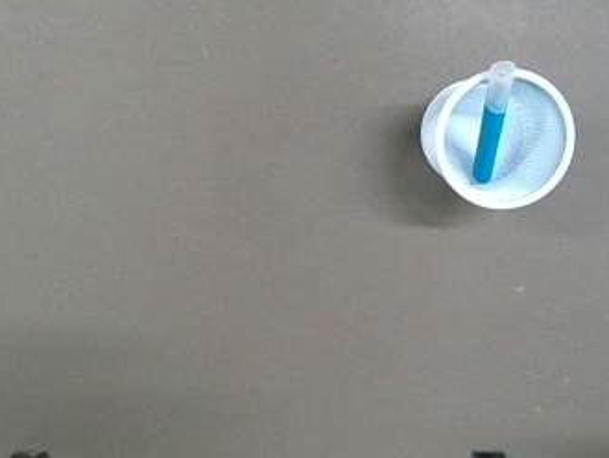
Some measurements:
the spot at (309, 283) depth value: 0.567 meters
the spot at (194, 340) depth value: 0.573 meters
the spot at (181, 325) depth value: 0.571 meters
the spot at (346, 37) depth value: 0.543 meters
the spot at (515, 416) depth value: 0.583 meters
the spot at (523, 109) depth value: 0.530 meters
the spot at (76, 344)–the spot at (181, 325) distance: 0.087 meters
depth of the spot at (76, 344): 0.573 meters
